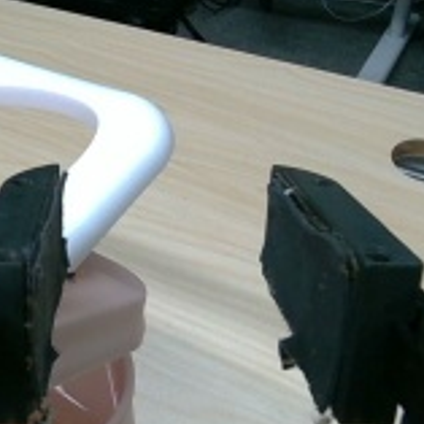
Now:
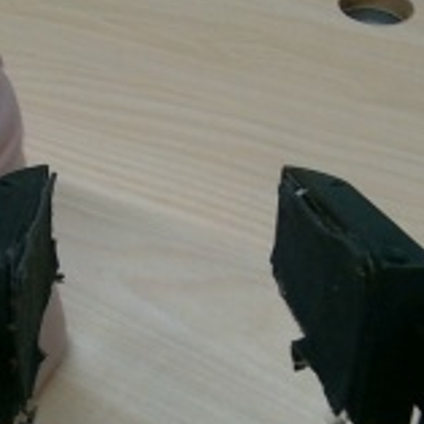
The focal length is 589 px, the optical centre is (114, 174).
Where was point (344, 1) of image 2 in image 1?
[396, 151]
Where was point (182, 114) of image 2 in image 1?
[244, 270]
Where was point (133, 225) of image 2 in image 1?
[200, 386]
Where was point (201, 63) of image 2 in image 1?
[261, 214]
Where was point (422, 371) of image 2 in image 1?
on the gripper
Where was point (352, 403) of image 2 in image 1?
on the gripper
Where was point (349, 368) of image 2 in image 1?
on the gripper
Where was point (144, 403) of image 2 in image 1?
out of view
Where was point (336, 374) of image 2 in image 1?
on the gripper
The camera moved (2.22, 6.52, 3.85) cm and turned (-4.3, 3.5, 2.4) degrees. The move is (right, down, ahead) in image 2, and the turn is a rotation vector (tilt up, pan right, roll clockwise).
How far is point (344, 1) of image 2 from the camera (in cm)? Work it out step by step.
Same point in image 1: (396, 151)
Lens distortion: small
Corrected for the turn = (396, 151) rotated by (4.3, -3.5, -2.4) degrees = (353, 97)
Parallax in y = 97 - 1 = 96 px
Pixels from centre = 97 - 174 = -77 px
Depth = (focal length * move down - pixels from centre * move ahead) / parallax = (589 * 6.52 - (-77) * 3.85) / 96 = (3840.28 - (-296.45)) / 96 = 4136.73 / 96 = 43.1 cm
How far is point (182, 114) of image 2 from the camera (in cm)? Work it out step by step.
Same point in image 1: (244, 270)
Lens distortion: small
Corrected for the turn = (244, 270) rotated by (4.3, -3.5, -2.4) degrees = (209, 220)
Parallax in y = 220 - 114 = 106 px
Pixels from centre = 220 - 174 = 46 px
Depth = (focal length * move down - pixels from centre * move ahead) / parallax = (589 * 6.52 - 46 * 3.85) / 106 = (3840.28 - 177.1) / 106 = 3663.18 / 106 = 34.6 cm
